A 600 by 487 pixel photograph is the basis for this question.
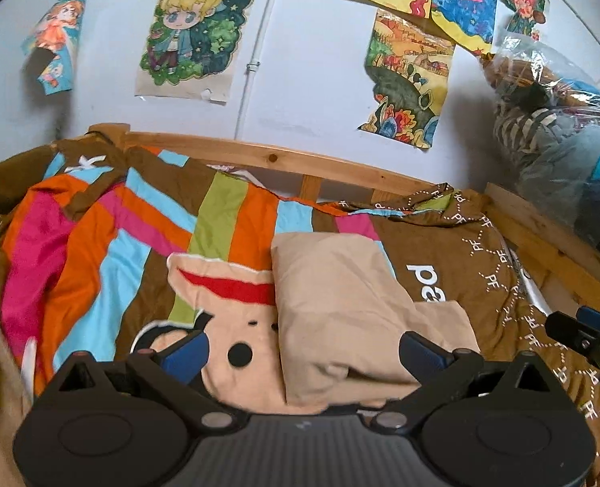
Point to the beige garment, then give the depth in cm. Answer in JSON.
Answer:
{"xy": [342, 300], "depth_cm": 42.5}

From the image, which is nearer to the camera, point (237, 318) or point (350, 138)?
point (237, 318)

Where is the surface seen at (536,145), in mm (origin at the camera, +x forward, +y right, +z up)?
(522, 553, 241)

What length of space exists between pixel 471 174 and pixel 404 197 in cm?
30.2

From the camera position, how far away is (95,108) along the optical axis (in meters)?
0.62

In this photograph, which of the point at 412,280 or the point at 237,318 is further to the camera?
the point at 412,280

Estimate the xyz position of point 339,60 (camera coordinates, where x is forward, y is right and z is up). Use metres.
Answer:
(0.672, 0.098, 0.473)

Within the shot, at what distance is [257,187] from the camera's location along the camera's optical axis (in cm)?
65.6

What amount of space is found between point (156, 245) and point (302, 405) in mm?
310

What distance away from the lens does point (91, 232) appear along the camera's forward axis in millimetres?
348

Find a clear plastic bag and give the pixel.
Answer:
[555, 116]

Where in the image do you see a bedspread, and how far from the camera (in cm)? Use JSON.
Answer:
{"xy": [133, 244], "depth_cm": 39.1}

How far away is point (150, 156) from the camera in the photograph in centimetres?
50.5

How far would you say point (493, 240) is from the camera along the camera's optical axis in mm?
616

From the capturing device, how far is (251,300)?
457 millimetres

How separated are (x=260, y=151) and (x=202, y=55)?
304mm

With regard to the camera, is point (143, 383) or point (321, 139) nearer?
point (143, 383)

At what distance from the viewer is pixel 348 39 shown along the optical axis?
0.65 m

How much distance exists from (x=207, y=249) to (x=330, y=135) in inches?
17.84

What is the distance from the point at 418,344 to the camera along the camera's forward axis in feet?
0.35
